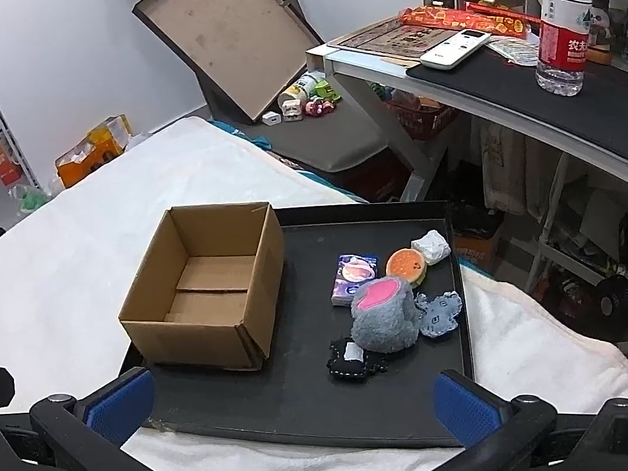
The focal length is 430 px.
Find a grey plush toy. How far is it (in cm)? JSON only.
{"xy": [386, 317], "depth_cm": 45.0}
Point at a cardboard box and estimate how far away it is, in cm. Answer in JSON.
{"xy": [201, 301], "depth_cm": 59.0}
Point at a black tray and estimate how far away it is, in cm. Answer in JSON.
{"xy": [292, 401], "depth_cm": 47.4}
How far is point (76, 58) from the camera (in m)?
1.50
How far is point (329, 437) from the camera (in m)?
0.42
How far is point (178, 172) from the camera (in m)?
0.86
